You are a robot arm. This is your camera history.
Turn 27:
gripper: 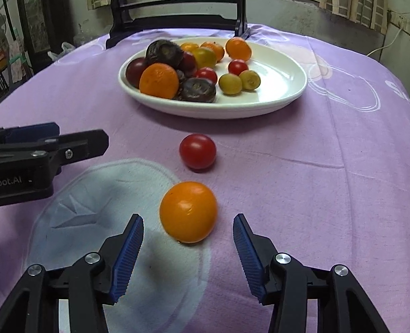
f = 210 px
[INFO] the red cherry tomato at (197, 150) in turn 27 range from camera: 16 centimetres
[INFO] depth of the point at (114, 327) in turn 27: 9 centimetres
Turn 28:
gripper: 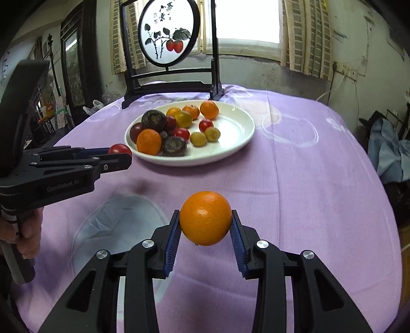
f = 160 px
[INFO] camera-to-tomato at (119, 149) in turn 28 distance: 16 centimetres
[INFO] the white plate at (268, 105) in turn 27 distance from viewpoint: 18 centimetres
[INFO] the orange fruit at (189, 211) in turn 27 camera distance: 12 centimetres
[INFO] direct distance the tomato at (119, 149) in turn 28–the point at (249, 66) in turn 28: 103 centimetres
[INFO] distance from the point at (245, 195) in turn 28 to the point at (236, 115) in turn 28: 20 centimetres
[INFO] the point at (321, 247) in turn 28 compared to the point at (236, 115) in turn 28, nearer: The point at (321, 247) in turn 28
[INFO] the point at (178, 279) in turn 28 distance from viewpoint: 13 centimetres
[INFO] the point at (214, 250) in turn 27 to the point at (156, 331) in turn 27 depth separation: 4 centimetres
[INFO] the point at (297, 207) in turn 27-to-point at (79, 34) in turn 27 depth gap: 93 centimetres
